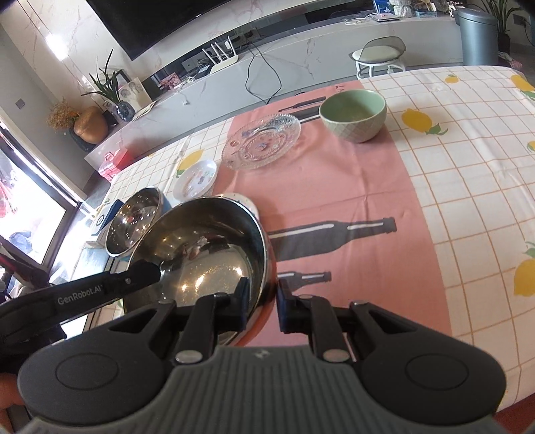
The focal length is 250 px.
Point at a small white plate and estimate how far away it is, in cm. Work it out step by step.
Pixel: (197, 178)
Edges: (177, 200), (215, 162)
Size in the image = √((215 - 177)² + (200 - 162)²) = 54 px
Actual size ≈ 9.8 cm
Depth = focal length · actual size / size in the image = 250 · 9.8 / 54 = 45.4 cm
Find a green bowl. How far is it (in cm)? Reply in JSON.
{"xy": [359, 112], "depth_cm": 34.2}
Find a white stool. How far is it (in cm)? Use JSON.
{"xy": [383, 51], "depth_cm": 89.2}
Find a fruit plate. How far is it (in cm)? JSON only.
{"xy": [266, 138], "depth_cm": 43.7}
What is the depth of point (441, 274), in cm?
19.4
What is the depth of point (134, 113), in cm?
167.2
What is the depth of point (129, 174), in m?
0.65
